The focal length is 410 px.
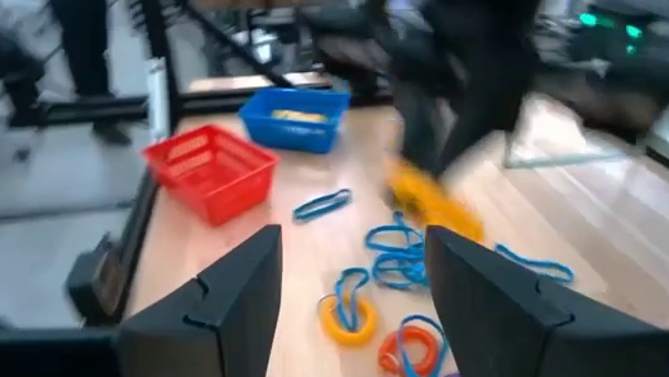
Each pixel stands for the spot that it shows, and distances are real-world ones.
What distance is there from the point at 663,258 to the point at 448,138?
386 mm

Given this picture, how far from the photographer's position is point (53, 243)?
5.544 ft

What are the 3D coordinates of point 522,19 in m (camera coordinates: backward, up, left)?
(-0.199, 0.083, -0.092)

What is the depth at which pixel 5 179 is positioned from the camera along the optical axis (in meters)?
2.083

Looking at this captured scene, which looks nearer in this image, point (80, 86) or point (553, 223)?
point (553, 223)

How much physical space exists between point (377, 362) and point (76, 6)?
241.1 cm

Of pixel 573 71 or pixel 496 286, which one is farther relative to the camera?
pixel 573 71

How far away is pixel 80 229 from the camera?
5.791ft

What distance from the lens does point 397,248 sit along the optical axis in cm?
45.8

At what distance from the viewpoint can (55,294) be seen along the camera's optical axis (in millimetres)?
1472

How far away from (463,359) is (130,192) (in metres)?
2.147

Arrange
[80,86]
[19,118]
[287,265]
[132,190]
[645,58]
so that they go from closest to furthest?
[645,58] < [287,265] < [19,118] < [132,190] < [80,86]

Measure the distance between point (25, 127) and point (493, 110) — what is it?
2.600ft

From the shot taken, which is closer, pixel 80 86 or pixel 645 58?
pixel 645 58

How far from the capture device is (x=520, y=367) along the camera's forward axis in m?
0.068

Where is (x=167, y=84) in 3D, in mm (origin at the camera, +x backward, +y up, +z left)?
(-684, 178, 285)

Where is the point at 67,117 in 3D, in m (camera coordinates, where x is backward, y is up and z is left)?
(-0.703, 0.127, 0.473)

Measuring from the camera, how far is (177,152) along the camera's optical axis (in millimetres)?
558

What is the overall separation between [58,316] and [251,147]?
1.301 m

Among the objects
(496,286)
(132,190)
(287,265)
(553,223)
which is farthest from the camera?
(132,190)

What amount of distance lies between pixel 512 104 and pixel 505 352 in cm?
17.8

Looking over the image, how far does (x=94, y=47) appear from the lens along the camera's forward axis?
2.158m

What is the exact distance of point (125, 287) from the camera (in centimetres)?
40.9
